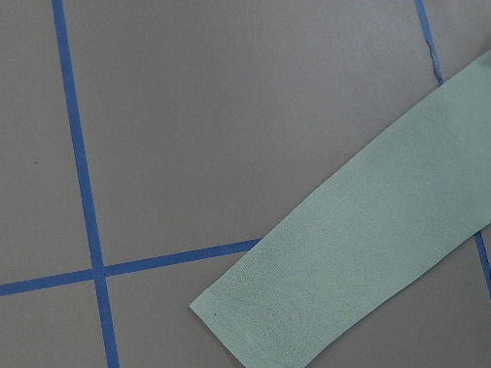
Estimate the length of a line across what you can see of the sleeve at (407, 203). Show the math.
True size ≈ 14.7 cm
Opposite edges: (361, 150), (449, 250)
Apparent size = √((449 − 361)² + (250 − 150)²) = 133 px
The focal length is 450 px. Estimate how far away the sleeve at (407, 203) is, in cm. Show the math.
Depth = focal length × true size / apparent size = 450 × 14.7 / 133 = 49.7 cm
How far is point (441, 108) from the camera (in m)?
0.520
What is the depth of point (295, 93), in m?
0.488
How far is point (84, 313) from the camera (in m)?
0.413
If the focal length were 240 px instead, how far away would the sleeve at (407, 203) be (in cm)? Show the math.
Depth = focal length × true size / apparent size = 240 × 14.7 / 133 = 26.5 cm
